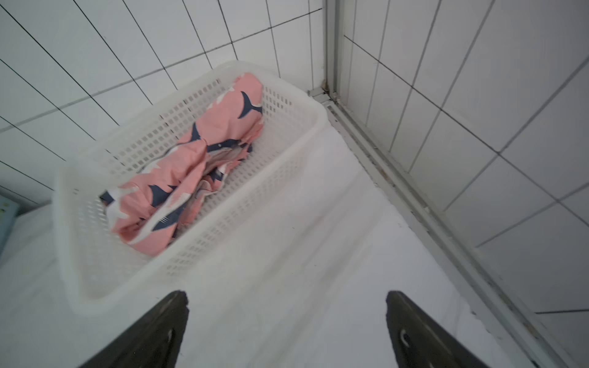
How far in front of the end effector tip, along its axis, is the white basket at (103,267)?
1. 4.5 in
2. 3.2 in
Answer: 1
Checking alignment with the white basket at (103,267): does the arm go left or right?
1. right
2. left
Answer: 2
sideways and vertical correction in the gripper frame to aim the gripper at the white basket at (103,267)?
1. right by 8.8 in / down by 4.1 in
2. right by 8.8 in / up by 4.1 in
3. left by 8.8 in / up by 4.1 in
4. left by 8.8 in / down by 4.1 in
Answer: 4
